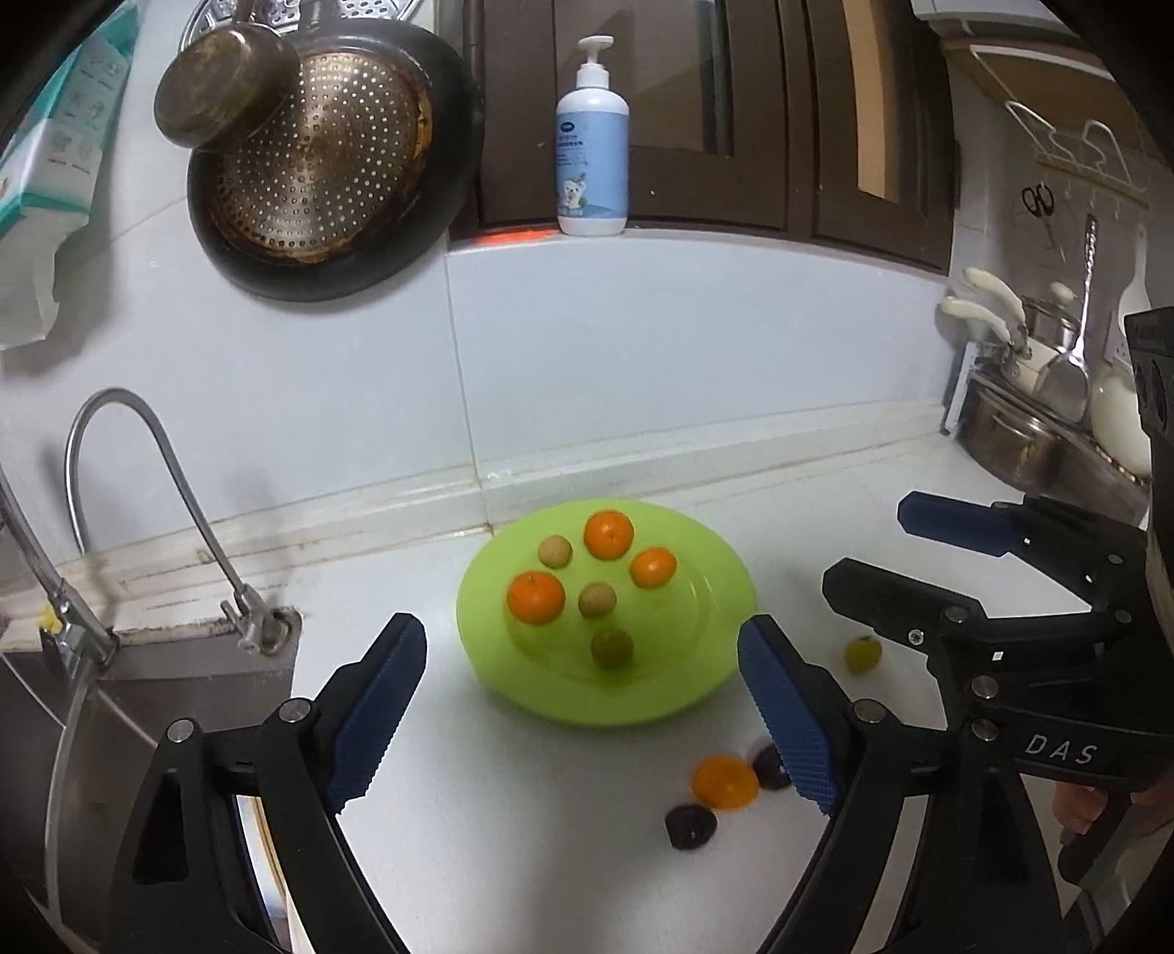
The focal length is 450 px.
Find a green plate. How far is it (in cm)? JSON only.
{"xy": [682, 627], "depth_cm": 31.2}
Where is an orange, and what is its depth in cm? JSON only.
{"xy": [536, 597], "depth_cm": 30.7}
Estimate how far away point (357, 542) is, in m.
0.386
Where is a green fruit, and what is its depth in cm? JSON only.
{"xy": [862, 654], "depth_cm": 25.9}
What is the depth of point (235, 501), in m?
0.337
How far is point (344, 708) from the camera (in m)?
0.071
